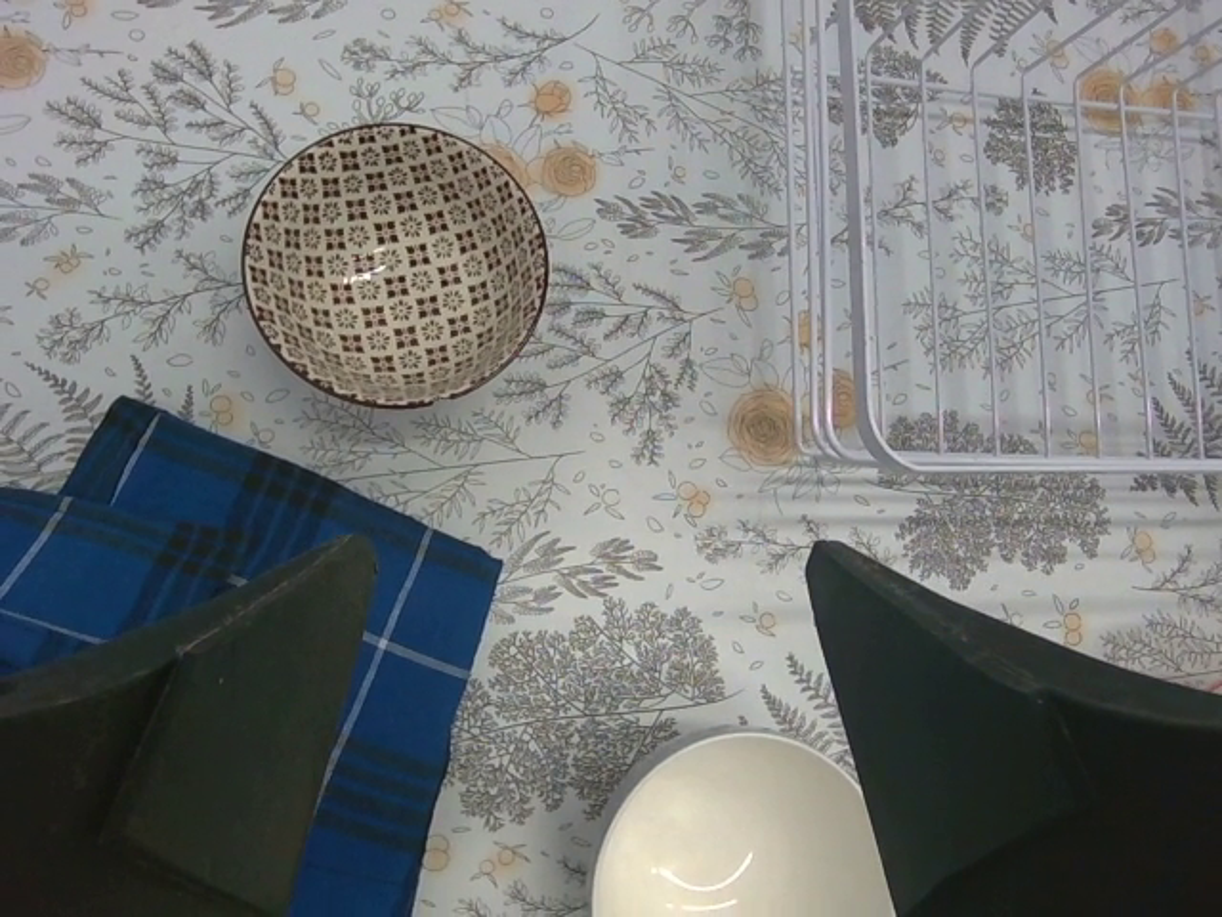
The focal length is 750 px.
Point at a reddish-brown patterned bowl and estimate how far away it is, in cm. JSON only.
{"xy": [396, 249], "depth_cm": 34.1}
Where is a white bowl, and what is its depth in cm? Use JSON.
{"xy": [739, 826], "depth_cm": 33.7}
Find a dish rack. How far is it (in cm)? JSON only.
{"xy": [1007, 161], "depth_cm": 40.9}
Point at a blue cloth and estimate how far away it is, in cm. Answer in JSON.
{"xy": [149, 467], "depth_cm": 30.7}
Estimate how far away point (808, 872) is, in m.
0.322
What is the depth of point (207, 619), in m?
0.098
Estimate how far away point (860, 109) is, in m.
0.395
